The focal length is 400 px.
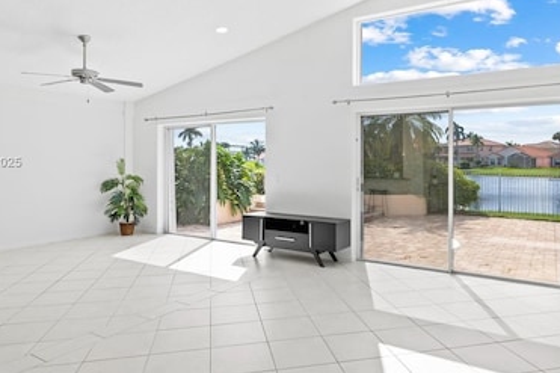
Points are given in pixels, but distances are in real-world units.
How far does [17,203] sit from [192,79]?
10.3 ft

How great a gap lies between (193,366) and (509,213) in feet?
11.3

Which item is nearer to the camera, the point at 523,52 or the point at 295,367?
the point at 295,367

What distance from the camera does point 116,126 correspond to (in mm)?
7461

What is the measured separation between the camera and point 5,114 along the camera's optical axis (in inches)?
239

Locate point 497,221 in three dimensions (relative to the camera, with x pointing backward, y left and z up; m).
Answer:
(-4.23, -2.36, -0.37)

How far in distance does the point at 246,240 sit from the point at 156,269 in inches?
56.1

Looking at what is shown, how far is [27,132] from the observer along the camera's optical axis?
6328 mm

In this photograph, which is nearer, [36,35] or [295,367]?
[295,367]

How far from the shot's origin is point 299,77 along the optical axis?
540cm

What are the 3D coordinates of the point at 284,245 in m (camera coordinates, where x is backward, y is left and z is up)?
(-5.15, -0.08, -0.73)

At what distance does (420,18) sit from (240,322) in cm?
384

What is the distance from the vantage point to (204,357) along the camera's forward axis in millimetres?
2758

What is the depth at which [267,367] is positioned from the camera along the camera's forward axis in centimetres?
258

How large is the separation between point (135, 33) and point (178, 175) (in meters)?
3.03

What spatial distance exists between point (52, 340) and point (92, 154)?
15.2ft

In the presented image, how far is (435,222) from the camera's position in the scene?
4586 mm

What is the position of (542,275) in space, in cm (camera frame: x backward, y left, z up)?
(-402, -271, -91)

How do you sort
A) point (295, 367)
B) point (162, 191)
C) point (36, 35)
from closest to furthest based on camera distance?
point (295, 367) → point (36, 35) → point (162, 191)

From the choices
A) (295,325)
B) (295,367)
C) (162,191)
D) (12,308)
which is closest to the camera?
(295,367)

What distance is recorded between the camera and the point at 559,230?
391cm

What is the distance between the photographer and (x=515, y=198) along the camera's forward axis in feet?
13.5

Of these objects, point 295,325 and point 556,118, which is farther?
point 556,118
